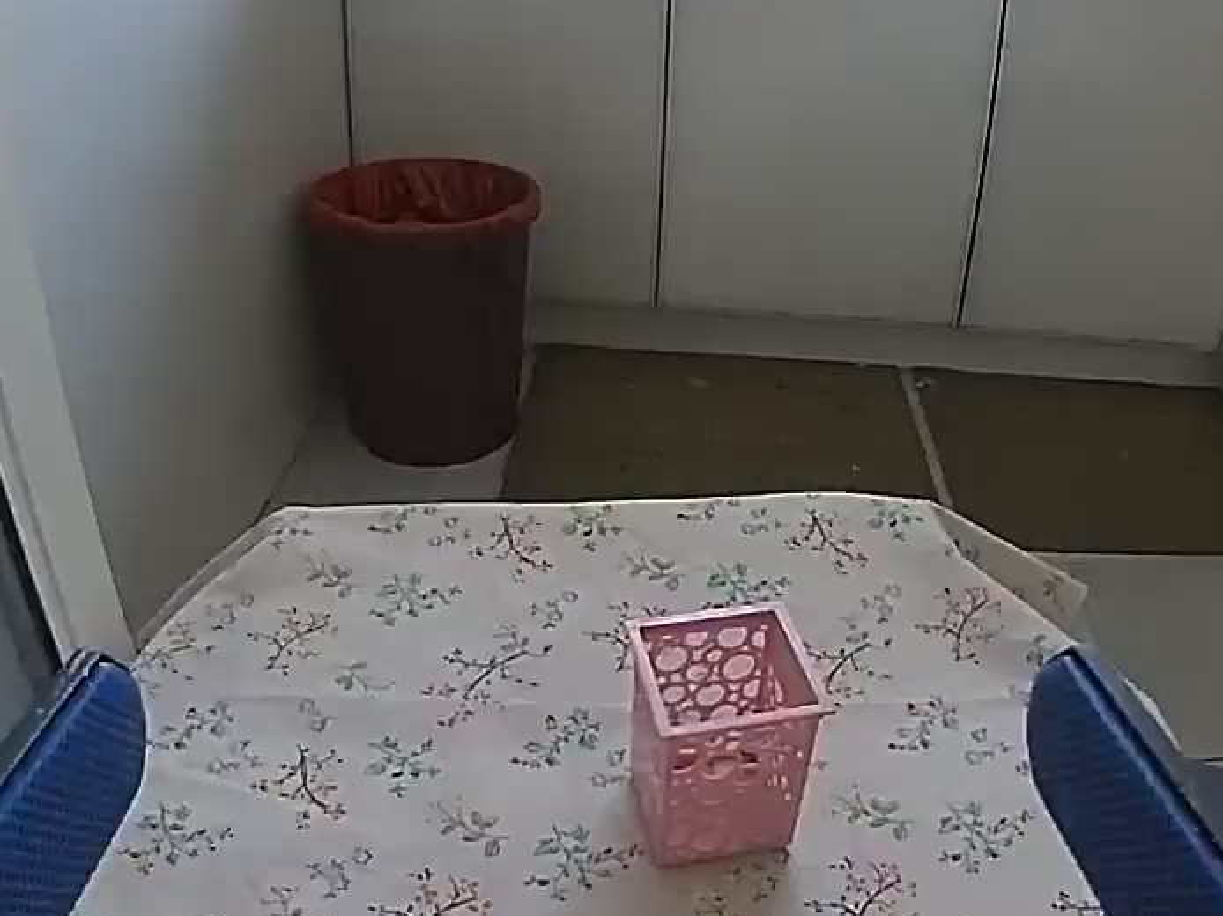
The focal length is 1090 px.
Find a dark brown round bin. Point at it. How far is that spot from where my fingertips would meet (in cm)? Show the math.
Where the fingertips would meet: at (590, 645), depth ≈ 13.1 cm
Dark brown round bin: at (420, 252), depth ≈ 110.1 cm
Ahead = object depth - fingertip depth = 110.1 - 13.1 = 97.0 cm
Right of the fingertips ≈ -17.6 cm
Down from the fingertips ≈ -14.7 cm
Straight-line distance = √(ahead² + right² + down²) = √(97.0² + (-17.6)² + (-14.7)²) = 99.7 cm
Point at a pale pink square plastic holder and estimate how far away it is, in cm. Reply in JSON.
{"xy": [725, 689], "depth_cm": 49.9}
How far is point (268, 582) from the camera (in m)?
0.657
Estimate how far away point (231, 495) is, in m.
1.066
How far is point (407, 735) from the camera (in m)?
0.553
